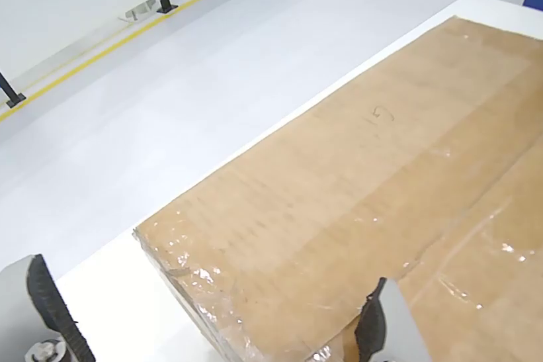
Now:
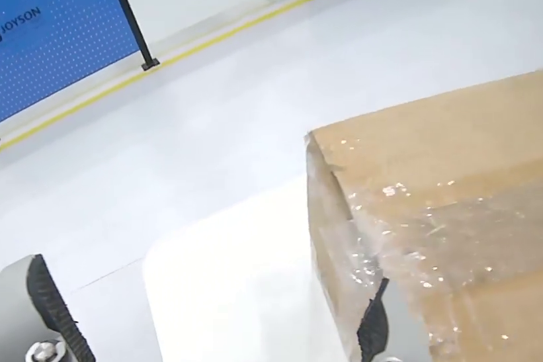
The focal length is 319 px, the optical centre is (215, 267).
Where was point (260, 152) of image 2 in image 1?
[148, 174]
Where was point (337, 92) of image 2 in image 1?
[208, 104]
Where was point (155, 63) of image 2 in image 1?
[21, 98]
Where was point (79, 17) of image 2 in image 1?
out of view
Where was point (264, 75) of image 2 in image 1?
[137, 97]
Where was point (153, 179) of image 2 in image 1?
[42, 222]
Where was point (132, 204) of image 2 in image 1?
[23, 253]
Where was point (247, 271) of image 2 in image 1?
[110, 328]
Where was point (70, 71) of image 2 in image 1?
out of view
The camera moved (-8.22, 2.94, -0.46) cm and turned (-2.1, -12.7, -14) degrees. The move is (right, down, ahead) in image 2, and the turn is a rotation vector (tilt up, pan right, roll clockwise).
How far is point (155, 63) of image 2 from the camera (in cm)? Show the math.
Same point in image 1: (21, 98)
Lens distortion: too large to triangulate
Depth by eye ~ 246.0 cm
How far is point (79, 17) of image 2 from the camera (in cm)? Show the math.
Same point in image 1: out of view, so can't triangulate
Depth by eye ~ 210.3 cm
